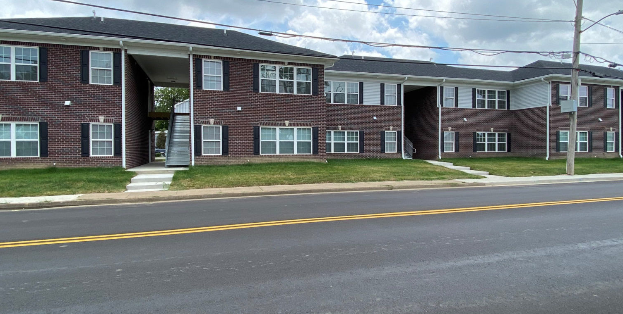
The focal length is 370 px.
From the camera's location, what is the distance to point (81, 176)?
1394 cm

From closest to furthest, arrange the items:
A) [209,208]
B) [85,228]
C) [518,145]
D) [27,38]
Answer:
[85,228] → [209,208] → [27,38] → [518,145]

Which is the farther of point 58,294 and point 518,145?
point 518,145

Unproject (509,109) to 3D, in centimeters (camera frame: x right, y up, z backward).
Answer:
(1523, 366, -2809)

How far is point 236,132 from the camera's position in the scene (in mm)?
18681

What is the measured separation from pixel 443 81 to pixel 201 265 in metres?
23.7

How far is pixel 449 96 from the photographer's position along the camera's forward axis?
25898 millimetres

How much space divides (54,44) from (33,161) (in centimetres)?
521

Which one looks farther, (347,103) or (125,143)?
(347,103)

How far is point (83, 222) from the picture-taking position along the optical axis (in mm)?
7671

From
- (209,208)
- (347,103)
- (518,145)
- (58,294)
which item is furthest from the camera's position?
(518,145)

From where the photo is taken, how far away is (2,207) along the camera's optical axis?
9661 mm

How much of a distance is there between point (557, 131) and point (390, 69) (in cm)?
1274

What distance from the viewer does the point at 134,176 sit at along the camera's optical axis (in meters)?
14.9

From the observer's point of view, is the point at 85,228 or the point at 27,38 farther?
the point at 27,38

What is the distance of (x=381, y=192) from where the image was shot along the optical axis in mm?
12639

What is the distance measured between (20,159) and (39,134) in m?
1.28

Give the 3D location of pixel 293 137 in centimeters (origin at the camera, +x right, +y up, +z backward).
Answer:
(-98, 106, -1985)

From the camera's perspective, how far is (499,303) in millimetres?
3747

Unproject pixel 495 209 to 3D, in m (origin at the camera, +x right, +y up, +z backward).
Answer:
(4.42, -1.26, -8.85)

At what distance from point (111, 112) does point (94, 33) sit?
3513 mm

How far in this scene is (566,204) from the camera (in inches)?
376

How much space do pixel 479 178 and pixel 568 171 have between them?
5.45 metres
